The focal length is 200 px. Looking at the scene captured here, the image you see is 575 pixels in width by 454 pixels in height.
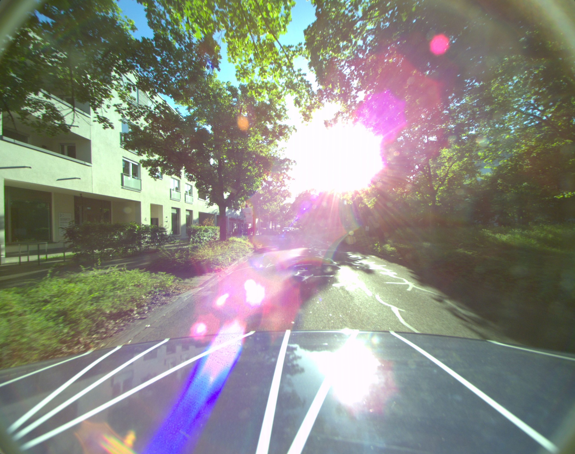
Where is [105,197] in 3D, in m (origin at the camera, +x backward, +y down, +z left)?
(-13.45, -2.09, 12.22)

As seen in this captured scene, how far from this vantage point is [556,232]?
9.24 meters

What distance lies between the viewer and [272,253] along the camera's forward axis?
12924 mm

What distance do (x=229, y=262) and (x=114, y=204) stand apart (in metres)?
14.3

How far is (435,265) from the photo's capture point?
6.79m

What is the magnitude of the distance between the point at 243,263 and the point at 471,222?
44601mm

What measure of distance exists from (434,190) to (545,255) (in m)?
14.8

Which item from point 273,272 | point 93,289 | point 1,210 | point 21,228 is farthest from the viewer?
point 21,228

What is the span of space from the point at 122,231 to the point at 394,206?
3031 centimetres

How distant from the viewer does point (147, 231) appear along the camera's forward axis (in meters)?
11.3

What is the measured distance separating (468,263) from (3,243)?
683 inches

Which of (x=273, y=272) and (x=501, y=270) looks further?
(x=273, y=272)

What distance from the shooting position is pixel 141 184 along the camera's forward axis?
53.6 feet

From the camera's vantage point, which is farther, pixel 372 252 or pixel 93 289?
pixel 372 252

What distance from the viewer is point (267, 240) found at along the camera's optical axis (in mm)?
22017

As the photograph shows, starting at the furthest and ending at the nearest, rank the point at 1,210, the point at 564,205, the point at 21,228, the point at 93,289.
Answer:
the point at 564,205 → the point at 21,228 → the point at 1,210 → the point at 93,289

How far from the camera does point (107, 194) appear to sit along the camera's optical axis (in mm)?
13245

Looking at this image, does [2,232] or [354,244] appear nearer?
[2,232]

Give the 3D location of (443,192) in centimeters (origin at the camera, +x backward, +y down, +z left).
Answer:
(-2508, -456, -1925)

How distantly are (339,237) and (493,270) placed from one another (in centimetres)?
1598

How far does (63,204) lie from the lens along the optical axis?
1273 centimetres

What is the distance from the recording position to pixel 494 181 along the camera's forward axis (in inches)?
993

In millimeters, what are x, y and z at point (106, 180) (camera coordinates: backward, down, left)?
(-13225, -3204, 11937)
